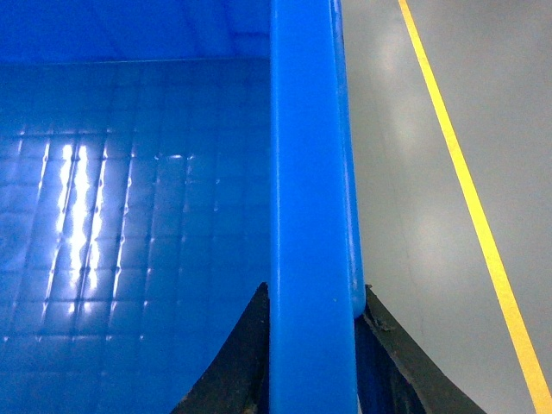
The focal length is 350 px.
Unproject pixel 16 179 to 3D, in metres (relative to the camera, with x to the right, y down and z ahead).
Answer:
(-0.197, -0.025, 0.254)

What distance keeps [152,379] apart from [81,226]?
116mm

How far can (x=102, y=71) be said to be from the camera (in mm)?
274

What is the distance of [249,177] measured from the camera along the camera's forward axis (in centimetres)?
24.2

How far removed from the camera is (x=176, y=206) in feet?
0.790

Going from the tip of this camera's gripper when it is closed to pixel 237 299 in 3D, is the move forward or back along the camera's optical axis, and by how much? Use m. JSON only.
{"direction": "forward", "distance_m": 0.117}

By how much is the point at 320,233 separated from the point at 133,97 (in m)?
0.251

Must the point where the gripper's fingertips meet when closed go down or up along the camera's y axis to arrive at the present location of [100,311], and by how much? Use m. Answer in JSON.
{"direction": "down", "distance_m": 0.041}

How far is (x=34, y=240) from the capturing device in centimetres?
24.0

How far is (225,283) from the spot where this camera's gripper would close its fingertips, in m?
0.132

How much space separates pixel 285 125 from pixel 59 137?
0.255 meters

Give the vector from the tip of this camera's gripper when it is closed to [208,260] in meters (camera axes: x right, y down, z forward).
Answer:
(-0.058, 0.008, 0.127)

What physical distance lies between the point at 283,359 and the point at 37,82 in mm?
314

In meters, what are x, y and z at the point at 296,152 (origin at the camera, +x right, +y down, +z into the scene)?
(0.003, -0.013, 0.075)

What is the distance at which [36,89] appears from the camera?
0.273 m

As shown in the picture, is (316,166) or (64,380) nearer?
(316,166)

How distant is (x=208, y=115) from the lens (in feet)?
0.848

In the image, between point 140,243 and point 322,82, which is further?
point 140,243

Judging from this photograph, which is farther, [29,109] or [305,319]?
[29,109]

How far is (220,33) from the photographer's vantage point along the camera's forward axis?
0.241 m

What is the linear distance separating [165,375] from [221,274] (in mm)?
69

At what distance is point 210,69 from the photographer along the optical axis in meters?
0.267

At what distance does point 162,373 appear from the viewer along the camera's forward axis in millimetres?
209

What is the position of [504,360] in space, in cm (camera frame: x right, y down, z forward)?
(72.5, 48.1, 111.4)

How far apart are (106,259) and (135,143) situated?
87mm
